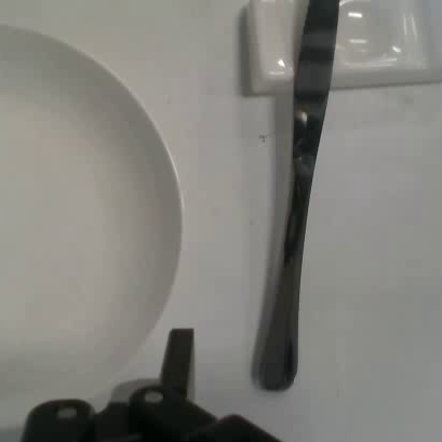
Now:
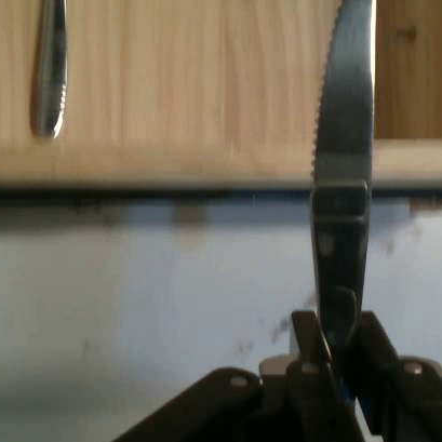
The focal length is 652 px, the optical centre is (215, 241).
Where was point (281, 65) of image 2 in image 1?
out of view
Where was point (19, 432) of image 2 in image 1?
out of view
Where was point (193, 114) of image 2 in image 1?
out of view
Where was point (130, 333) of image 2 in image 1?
out of view
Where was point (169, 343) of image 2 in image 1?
out of view
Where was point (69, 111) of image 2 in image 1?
out of view
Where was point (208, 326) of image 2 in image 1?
out of view
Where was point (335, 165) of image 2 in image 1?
moved
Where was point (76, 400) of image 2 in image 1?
out of view
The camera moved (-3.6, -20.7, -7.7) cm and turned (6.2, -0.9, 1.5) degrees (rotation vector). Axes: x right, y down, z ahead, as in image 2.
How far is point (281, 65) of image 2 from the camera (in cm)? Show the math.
In image 1: out of view, so can't triangulate
Depth ~ 40.9 cm
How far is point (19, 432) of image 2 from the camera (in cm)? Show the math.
In image 1: out of view, so can't triangulate
Depth ~ 38.5 cm
